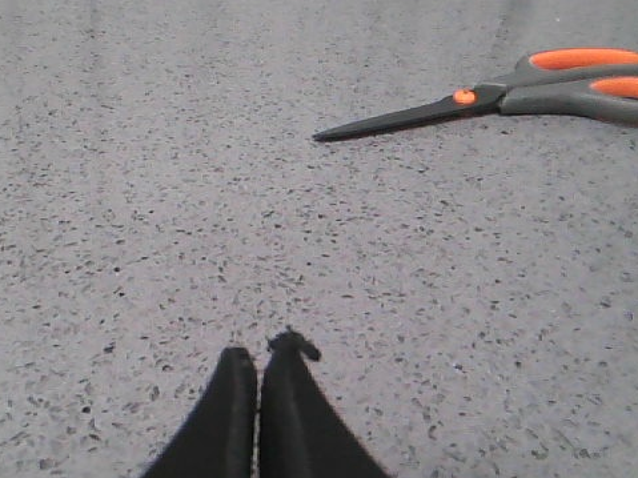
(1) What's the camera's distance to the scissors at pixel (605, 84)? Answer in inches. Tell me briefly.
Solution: Somewhere near 12.5 inches.
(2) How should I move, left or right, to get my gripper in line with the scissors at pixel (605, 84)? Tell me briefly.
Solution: Right, as far as I can tell.
